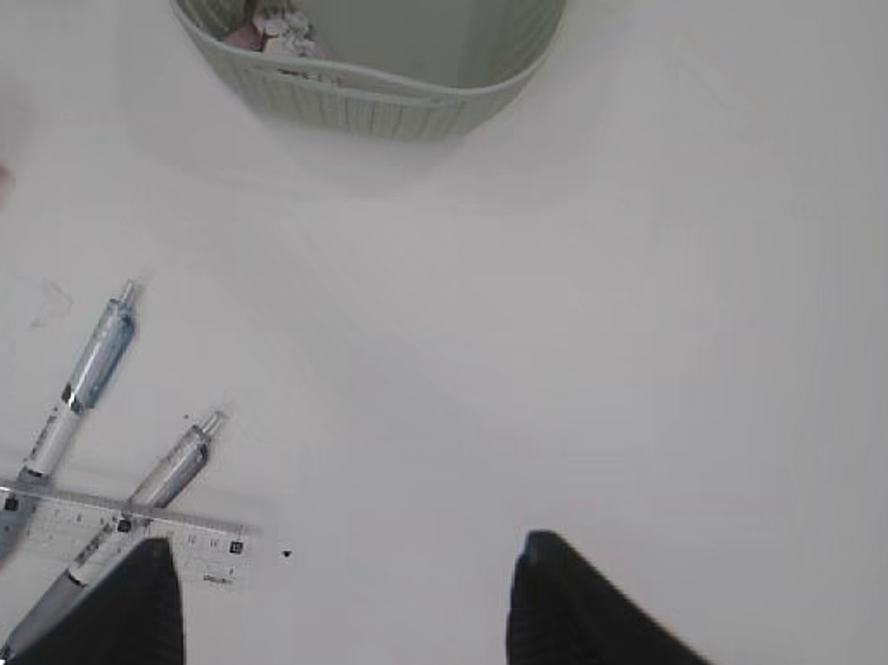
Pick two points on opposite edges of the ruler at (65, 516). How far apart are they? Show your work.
Physical span ≈ 3.0 cm
Opposite edges: (57, 560), (70, 492)
Span in pixels = √((70 − 57)² + (560 − 492)²) = 69 px
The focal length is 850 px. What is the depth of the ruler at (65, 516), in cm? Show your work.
Distance from the camera = focal length × physical span ÷ span in pixels = 850 × 3.0 ÷ 69 = 37.0 cm
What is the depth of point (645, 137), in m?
0.397
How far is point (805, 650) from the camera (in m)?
0.386
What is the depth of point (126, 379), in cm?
39.0
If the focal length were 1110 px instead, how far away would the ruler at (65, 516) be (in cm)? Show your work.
Distance from the camera = focal length × physical span ÷ span in pixels = 1110 × 3.0 ÷ 69 = 48.3 cm
